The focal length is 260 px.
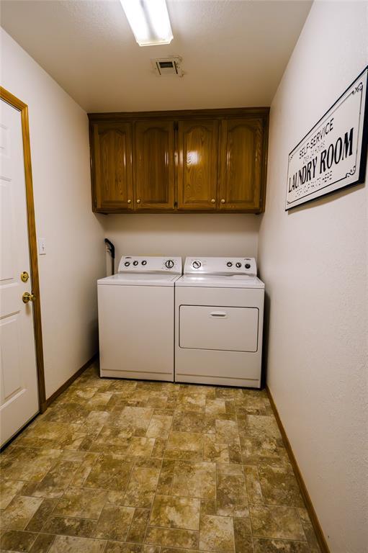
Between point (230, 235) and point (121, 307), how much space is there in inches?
53.1

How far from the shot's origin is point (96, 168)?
2467 mm

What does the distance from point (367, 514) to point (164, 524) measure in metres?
0.80

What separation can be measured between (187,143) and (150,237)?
100 cm

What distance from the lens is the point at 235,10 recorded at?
50.7 inches

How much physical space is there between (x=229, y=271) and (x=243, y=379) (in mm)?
993

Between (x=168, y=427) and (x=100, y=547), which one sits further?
(x=168, y=427)

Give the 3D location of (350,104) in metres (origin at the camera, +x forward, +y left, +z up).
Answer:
(0.85, -0.55, 0.57)

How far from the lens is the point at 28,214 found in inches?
64.1

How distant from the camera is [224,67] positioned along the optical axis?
1.72 meters

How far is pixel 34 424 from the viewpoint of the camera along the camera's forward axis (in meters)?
1.69

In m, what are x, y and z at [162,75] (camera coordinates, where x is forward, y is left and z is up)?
(1.81, 0.15, 1.41)

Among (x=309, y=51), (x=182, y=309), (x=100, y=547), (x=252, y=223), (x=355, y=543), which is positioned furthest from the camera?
(x=252, y=223)

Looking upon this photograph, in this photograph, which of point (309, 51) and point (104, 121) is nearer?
point (309, 51)

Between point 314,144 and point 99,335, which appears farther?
point 99,335

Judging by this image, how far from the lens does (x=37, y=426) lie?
1670 mm

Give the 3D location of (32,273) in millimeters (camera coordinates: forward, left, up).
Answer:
(1678, 996, 17)

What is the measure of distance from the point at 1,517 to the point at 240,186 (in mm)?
2624

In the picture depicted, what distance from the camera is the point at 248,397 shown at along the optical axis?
2.02 metres

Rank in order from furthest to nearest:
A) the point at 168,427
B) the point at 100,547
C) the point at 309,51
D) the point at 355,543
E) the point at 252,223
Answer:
the point at 252,223
the point at 168,427
the point at 309,51
the point at 100,547
the point at 355,543

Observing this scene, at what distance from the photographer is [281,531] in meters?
1.06

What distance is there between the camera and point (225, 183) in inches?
94.0

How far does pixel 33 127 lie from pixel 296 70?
5.44 ft
